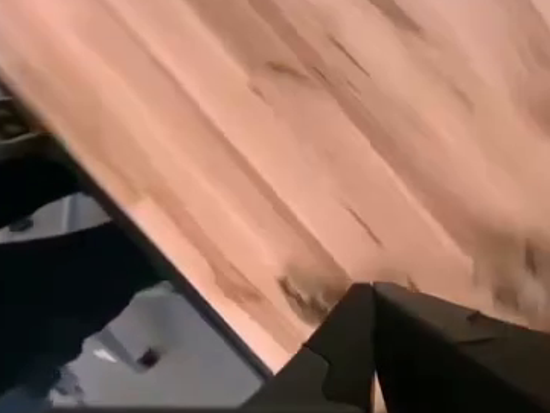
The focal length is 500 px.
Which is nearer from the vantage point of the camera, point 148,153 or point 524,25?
point 524,25

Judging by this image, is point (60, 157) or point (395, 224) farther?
point (60, 157)

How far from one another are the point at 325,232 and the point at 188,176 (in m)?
0.130

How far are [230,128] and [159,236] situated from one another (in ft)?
0.459

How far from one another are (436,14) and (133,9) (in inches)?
9.16

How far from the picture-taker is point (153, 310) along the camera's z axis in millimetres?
1665

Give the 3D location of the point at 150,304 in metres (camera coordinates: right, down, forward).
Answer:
(-0.404, 0.321, 1.663)

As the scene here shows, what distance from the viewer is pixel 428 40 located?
0.310 metres

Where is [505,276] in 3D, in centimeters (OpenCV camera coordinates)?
(16.7, 5.1, 34.2)

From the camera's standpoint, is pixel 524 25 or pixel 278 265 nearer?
pixel 524 25

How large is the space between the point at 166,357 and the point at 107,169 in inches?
54.19

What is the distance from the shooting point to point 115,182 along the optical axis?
474 mm

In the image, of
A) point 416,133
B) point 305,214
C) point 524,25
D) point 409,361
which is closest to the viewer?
point 409,361

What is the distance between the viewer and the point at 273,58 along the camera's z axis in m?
0.362

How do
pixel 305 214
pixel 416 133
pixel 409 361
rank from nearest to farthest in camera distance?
pixel 409 361 → pixel 416 133 → pixel 305 214

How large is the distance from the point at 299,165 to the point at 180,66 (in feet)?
0.399

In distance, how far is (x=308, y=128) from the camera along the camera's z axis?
37.0 cm

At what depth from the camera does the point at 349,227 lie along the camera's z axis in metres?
0.384

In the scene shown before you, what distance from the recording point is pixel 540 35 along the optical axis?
281mm

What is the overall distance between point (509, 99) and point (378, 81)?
86 mm

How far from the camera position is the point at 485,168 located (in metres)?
0.322

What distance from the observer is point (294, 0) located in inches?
13.37

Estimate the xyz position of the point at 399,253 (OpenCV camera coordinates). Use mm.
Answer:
(97, 37, 374)
